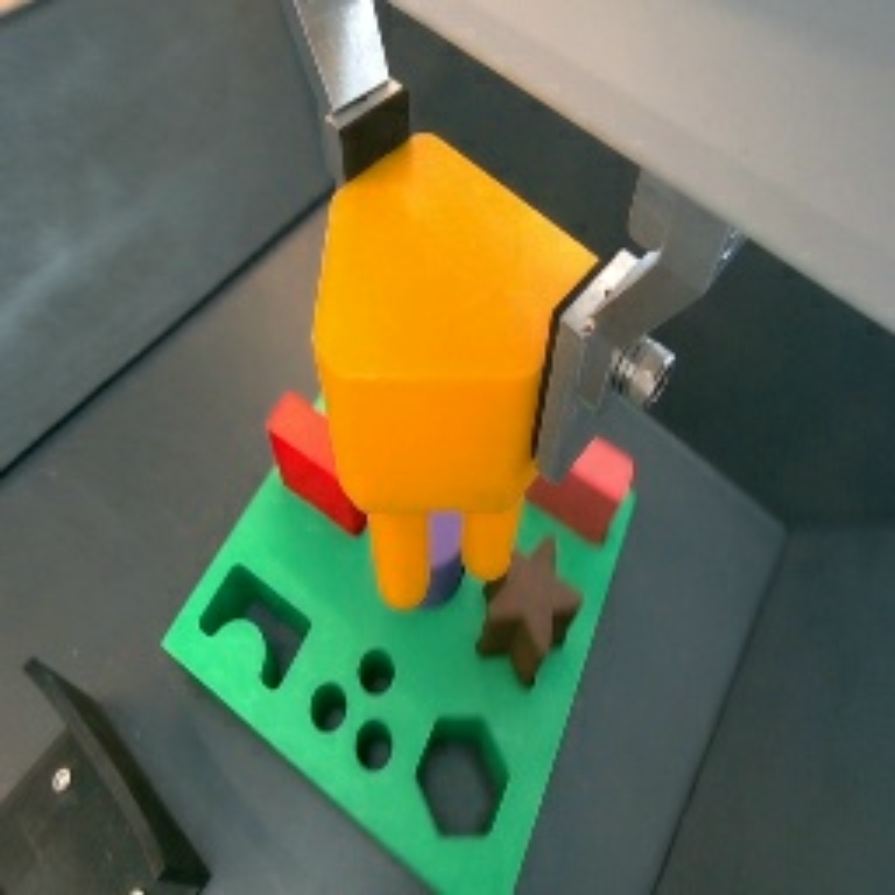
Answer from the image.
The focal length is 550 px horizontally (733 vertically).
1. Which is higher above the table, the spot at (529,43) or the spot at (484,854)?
the spot at (529,43)
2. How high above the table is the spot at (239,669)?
4.9cm
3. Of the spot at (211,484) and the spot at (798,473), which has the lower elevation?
the spot at (211,484)
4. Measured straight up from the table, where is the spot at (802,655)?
3.7cm
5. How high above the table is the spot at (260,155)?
4.2cm
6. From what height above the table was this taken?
38.3cm
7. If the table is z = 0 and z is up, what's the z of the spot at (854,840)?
7.3cm
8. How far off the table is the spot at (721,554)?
0.0cm
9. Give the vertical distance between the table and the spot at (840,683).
5.6cm
